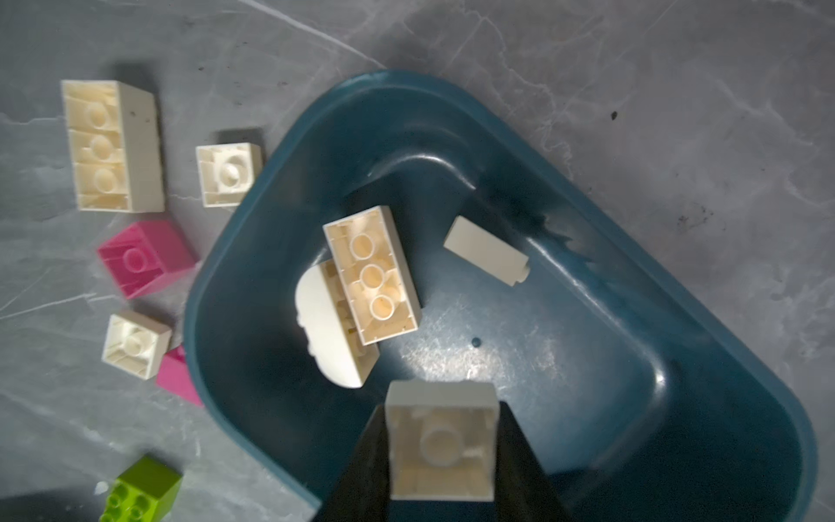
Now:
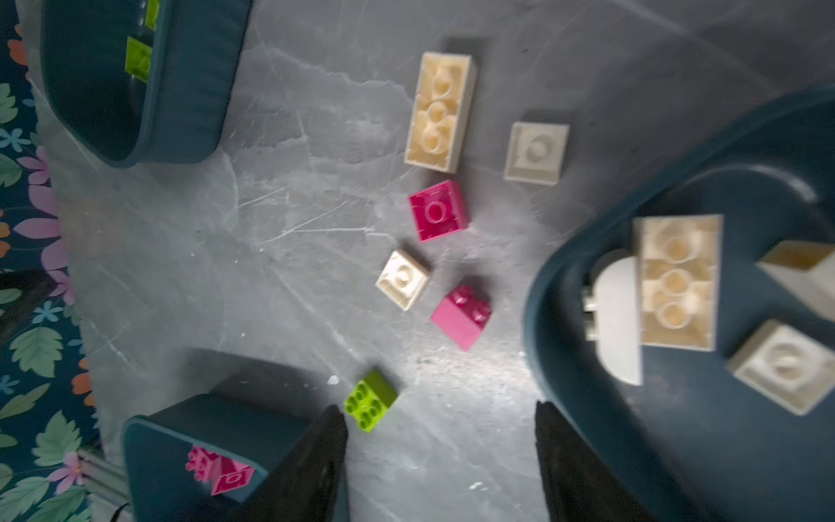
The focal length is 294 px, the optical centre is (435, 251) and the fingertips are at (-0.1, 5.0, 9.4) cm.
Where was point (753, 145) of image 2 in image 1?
[402, 135]
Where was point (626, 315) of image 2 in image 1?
[329, 323]
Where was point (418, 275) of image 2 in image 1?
[151, 334]
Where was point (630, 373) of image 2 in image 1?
[350, 378]
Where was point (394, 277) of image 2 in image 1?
[127, 344]
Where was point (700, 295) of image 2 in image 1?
[395, 282]
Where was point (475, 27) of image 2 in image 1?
[141, 47]
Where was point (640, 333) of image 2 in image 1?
[352, 335]
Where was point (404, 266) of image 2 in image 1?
[134, 329]
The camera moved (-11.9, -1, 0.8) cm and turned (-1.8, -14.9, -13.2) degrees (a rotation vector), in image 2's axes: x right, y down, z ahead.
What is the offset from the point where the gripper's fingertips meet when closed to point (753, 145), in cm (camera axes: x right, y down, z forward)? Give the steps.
In image 1: (402, 135)
Lens distortion: small
Corrected for the turn = (402, 135) rotated by (1.8, 14.9, 13.2) degrees = (508, 127)
Disparity in x = 508 - 753 = -245 px
Pixels from centre = 508 - 435 = 73 px
Depth = (focal length * move right - pixels from centre * move ahead) / disparity = (294 * (-11.9) - 73 * 0.8) / (-245) = (-3498.6 - 58.4) / (-245) = -3557 / (-245) = 14.5 cm
Right of the camera ~ 15.8 cm
Down from the camera ~ -4.9 cm
From the fingertips = (right, down, depth) - fingertips = (15.8, -4.9, 14.5) - (-0.1, 5.0, 9.4) = (15.9, -9.9, 5.1) cm
Between the fingers? no
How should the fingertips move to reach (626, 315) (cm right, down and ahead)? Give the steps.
In image 1: (329, 323)
Lens distortion: small
Corrected for the turn = (329, 323) rotated by (1.8, 14.9, 13.2) degrees = (398, 293)
Disparity in x = 398 - 626 = -228 px
Pixels from centre = 398 - 435 = -37 px
Depth = (focal length * move right - pixels from centre * move ahead) / disparity = (294 * (-11.9) - (-37) * 0.8) / (-228) = (-3498.6 - (-29.6)) / (-228) = -3469 / (-228) = 15.2 cm
Right of the camera ~ 9.8 cm
Down from the camera ~ 3.1 cm
From the fingertips = (right, down, depth) - fingertips = (9.8, 3.1, 15.2) - (-0.1, 5.0, 9.4) = (9.9, -1.9, 5.8) cm
Between the fingers? no
